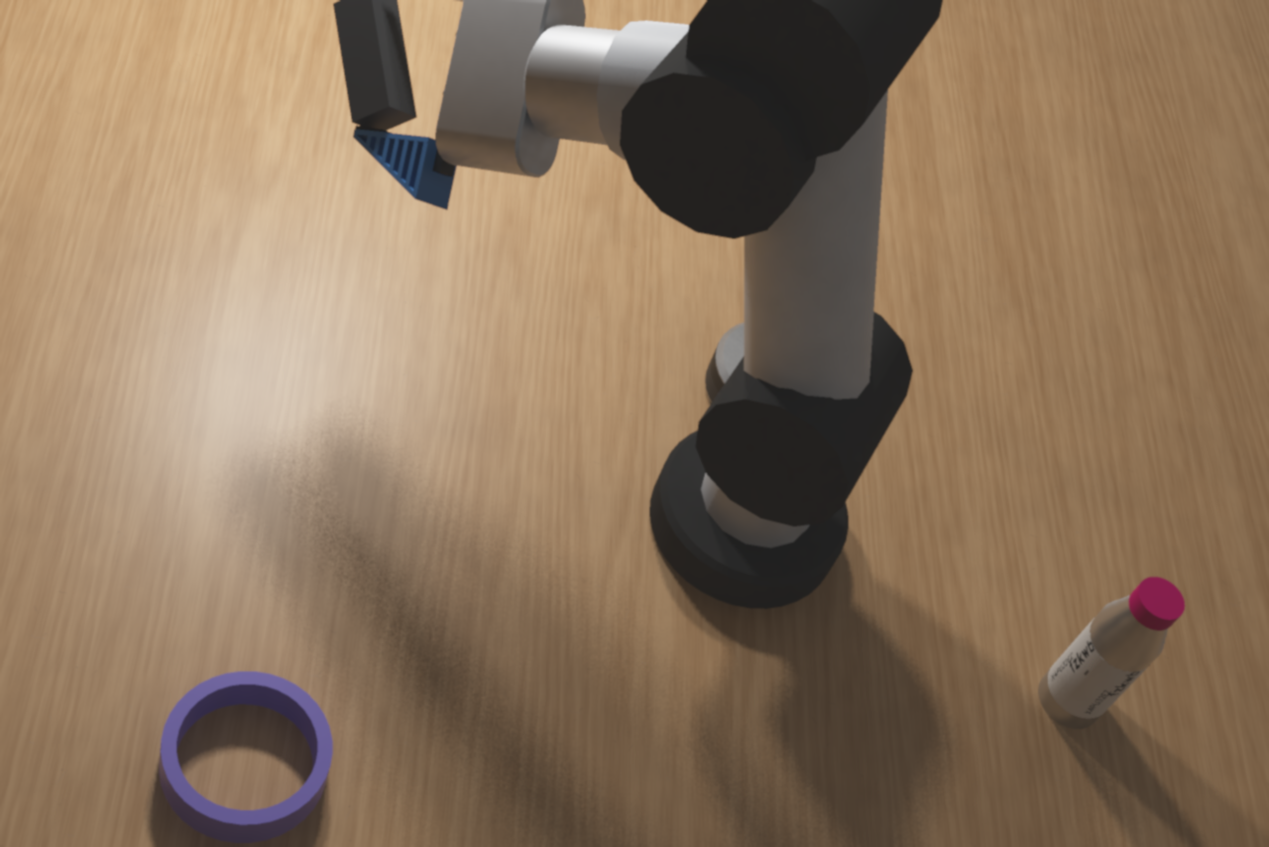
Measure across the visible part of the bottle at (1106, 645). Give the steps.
Actual size ≈ 4.2 cm
Edges: (1086, 626), (1138, 676)
Size in the image = √((1138 − 1086)² + (676 − 626)²) = 72 px
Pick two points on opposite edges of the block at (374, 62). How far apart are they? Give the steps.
Actual size ≈ 3.8 cm
Edges: (343, 68), (406, 58)
Size in the image = √((406 − 343)² + (68 − 58)²) = 64 px
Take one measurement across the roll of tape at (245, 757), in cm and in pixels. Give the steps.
Actual size ≈ 9.1 cm
Edges: (160, 743), (329, 771)
Size in the image = √((329 − 160)² + (771 − 743)²) = 171 px
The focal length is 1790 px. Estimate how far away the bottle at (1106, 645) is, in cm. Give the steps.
Distance = focal length × actual size / size in the image = 1790 × 4.2 / 72 = 104.4 cm
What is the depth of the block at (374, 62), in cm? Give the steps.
Distance = focal length × actual size / size in the image = 1790 × 3.8 / 64 = 106.3 cm
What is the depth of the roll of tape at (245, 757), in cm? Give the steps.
Distance = focal length × actual size / size in the image = 1790 × 9.1 / 171 = 95.3 cm
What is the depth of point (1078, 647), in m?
1.119
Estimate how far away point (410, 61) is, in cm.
137.3
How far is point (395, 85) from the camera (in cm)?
104.7
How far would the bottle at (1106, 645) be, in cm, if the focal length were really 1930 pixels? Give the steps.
Distance = focal length × actual size / size in the image = 1930 × 4.2 / 72 = 112.6 cm
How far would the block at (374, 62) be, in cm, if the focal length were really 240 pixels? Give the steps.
Distance = focal length × actual size / size in the image = 240 × 3.8 / 64 = 14.2 cm
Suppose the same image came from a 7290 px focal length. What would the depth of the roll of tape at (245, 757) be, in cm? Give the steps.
Distance = focal length × actual size / size in the image = 7290 × 9.1 / 171 = 387.9 cm
